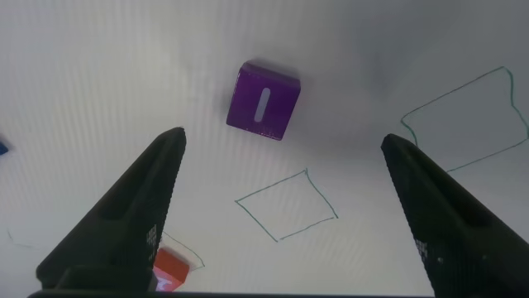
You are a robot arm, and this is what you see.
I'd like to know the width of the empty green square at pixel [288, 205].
Looks like 49 mm.
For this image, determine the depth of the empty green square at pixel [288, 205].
Roughly 178 mm from the viewpoint.
